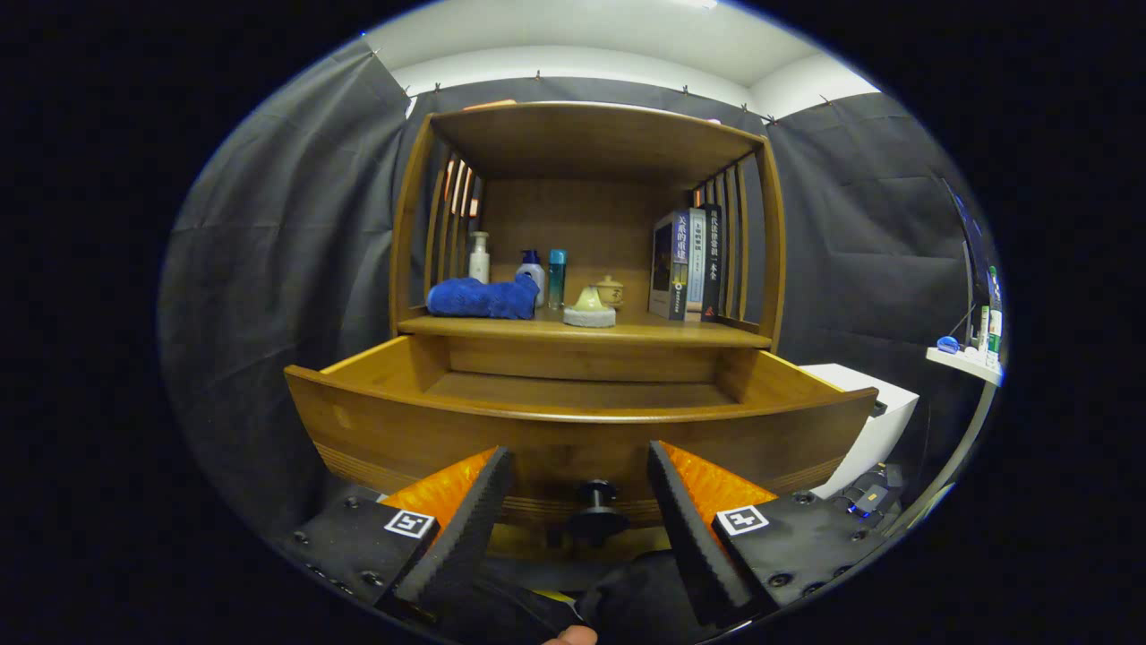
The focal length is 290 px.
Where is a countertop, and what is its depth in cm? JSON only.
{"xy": [689, 333], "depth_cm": 38.8}
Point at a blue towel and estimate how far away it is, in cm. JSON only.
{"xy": [483, 298], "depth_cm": 41.4}
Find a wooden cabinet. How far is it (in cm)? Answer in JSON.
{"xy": [582, 269], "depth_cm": 69.3}
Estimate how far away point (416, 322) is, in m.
0.369
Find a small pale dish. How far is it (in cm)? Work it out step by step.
Location: (589, 311)
Edge pixels: (566, 306), (610, 306)
Apparent size = 610 - 566 = 44 px
Actual size ≈ 6.4 cm
Depth = focal length * actual size / apparent size = 290 * 6.4 / 44 = 42.2 cm
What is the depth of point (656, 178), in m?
0.595
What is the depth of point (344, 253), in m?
0.702
